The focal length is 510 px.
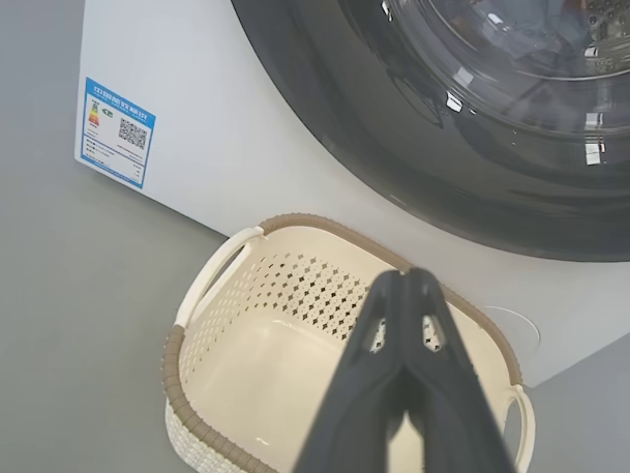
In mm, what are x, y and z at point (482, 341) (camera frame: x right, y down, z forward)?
(156, 99, 459)

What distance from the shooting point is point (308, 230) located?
45.8cm

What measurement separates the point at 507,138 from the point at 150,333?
0.350m

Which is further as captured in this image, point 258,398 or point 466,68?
point 258,398

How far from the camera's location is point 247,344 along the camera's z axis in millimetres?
518

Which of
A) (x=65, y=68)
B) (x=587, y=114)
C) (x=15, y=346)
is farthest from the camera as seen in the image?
(x=65, y=68)

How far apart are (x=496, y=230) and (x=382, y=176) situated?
96mm

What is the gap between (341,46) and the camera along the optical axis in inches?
12.81

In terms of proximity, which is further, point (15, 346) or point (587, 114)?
point (15, 346)

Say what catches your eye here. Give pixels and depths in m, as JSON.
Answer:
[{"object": "cream basket", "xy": [222, 371], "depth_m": 0.496}, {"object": "washing machine", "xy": [171, 51], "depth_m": 0.407}, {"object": "blue label sticker", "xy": [116, 131], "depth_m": 0.493}]

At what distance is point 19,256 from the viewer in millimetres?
486

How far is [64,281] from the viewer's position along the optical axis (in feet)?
1.599

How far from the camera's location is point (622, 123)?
0.310m

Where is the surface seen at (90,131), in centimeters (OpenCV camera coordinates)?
(-20.5, -9.8, 50.7)

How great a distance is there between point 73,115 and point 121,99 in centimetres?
15.4

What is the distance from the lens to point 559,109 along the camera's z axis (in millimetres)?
325

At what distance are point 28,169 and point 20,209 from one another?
48 millimetres

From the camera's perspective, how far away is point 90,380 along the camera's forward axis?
0.446 meters
